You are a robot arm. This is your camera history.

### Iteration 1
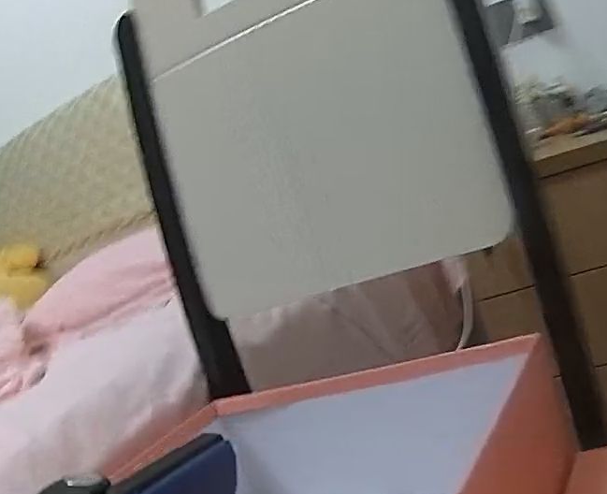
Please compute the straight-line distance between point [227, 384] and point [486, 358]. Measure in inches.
10

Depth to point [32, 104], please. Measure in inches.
71


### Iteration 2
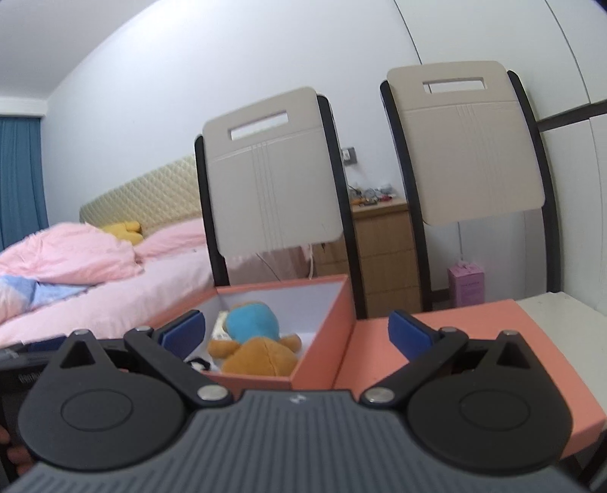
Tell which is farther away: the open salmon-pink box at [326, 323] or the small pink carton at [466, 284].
small pink carton

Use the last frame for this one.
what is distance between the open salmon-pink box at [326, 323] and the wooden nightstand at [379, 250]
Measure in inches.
28

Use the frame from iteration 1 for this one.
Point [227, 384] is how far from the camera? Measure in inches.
25

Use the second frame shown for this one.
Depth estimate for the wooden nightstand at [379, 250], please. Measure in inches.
39

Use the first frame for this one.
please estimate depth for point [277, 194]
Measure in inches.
23

